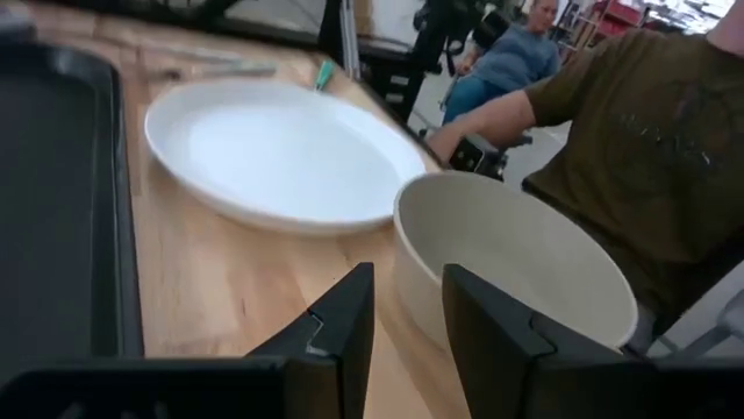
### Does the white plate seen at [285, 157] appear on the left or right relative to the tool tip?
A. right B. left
B

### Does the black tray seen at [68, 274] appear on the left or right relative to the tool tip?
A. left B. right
A

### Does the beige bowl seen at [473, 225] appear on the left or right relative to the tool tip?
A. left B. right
B

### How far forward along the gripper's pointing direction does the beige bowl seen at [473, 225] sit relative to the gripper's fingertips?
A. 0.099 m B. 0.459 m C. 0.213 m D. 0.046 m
C

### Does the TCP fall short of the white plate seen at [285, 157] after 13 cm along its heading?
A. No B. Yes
B

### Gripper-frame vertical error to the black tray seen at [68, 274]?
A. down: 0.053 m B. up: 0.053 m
A

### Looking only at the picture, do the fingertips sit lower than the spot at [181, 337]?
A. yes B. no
B

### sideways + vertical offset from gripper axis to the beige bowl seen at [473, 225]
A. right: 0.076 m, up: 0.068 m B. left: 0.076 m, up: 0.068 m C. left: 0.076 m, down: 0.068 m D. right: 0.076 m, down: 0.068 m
D

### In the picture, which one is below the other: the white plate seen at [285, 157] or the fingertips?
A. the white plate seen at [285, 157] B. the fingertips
B

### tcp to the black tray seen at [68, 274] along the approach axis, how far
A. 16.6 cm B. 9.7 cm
B

